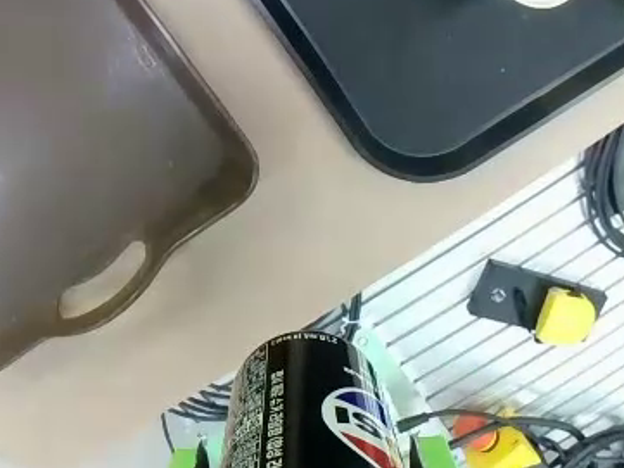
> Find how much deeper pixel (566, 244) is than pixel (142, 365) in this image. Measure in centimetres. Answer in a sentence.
The depth offset of pixel (566, 244) relative to pixel (142, 365) is 15 cm.
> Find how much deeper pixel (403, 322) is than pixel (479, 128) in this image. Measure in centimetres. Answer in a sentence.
The depth offset of pixel (403, 322) relative to pixel (479, 128) is 23 cm.
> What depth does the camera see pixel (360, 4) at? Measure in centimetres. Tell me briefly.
The picture puts pixel (360, 4) at a depth of 36 cm.
